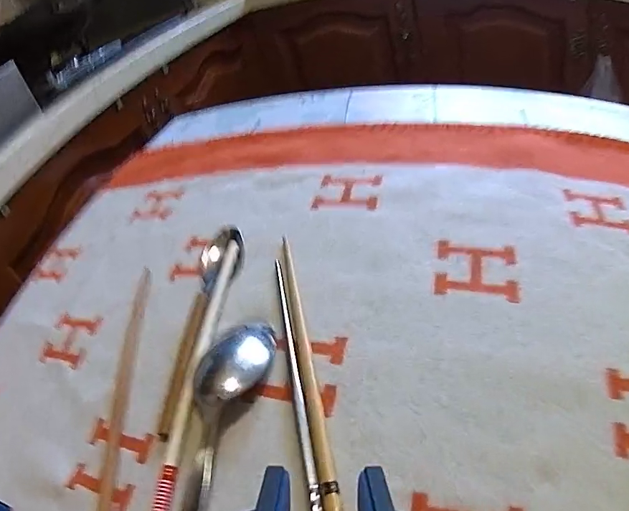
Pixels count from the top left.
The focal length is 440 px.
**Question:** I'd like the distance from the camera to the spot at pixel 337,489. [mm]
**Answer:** 152 mm

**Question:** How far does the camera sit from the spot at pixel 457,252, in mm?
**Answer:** 241 mm

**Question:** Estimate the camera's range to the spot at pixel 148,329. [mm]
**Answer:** 254 mm

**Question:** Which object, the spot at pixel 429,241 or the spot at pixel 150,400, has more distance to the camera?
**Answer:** The spot at pixel 429,241

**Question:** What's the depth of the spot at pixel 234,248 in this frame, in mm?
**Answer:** 276 mm

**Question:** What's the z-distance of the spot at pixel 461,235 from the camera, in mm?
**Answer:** 251 mm

